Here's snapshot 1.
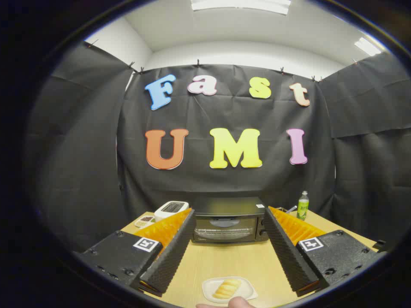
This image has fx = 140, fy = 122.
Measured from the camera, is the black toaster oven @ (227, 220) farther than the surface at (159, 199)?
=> No.
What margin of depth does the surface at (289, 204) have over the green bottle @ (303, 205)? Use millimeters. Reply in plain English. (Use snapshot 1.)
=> The depth of the surface at (289, 204) exceeds that of the green bottle @ (303, 205) by 265 millimetres.
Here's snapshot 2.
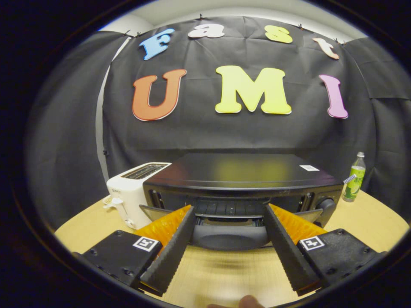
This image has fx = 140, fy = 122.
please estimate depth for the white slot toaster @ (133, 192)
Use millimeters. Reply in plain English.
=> From the look of it, the white slot toaster @ (133, 192) is 229 millimetres from the camera.
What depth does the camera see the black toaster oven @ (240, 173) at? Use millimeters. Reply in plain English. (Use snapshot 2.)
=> The distance from the camera to the black toaster oven @ (240, 173) is 214 millimetres.
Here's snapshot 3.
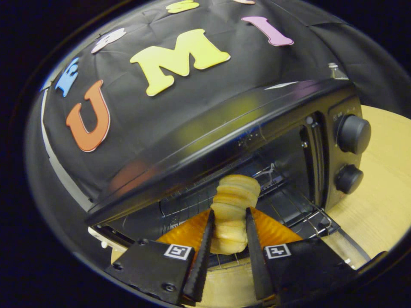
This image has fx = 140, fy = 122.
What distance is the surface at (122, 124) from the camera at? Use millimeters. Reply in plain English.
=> Looking through the camera, the surface at (122, 124) is about 444 millimetres away.
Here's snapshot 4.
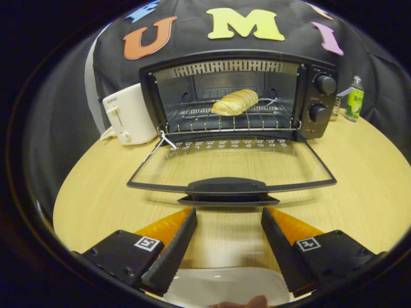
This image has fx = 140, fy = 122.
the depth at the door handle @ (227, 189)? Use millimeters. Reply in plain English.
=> The distance from the camera to the door handle @ (227, 189) is 121 millimetres.
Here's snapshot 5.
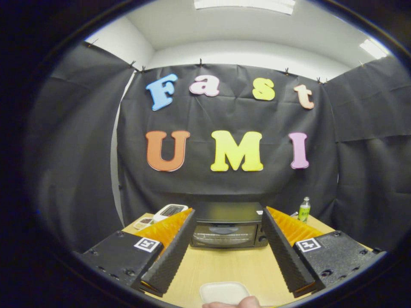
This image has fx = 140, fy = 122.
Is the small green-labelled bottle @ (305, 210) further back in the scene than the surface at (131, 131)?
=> No.
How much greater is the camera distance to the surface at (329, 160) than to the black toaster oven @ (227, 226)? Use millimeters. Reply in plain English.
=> The surface at (329, 160) is more remote from the camera than the black toaster oven @ (227, 226) by 335 millimetres.
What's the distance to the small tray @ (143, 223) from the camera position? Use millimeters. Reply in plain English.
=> The depth at the small tray @ (143, 223) is 637 millimetres.
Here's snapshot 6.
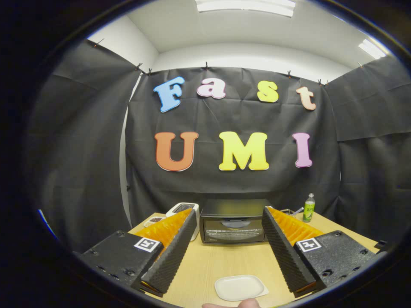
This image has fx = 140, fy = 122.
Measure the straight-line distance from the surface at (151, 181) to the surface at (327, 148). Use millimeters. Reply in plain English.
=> The segment joining the surface at (151, 181) and the surface at (327, 148) has a length of 1427 millimetres.
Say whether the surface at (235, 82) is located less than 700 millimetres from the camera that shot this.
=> No.
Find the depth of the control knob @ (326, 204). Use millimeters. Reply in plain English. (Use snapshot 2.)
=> Along the camera's viewing axis, the control knob @ (326, 204) is 122 millimetres out.
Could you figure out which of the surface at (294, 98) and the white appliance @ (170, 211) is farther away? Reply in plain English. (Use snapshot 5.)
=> Of the surface at (294, 98) and the white appliance @ (170, 211), the camera is farther from the surface at (294, 98).
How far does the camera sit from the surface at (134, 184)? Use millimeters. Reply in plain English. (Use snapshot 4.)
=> The range from the camera to the surface at (134, 184) is 156 millimetres.
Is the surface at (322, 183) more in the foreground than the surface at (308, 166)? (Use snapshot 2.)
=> Yes.
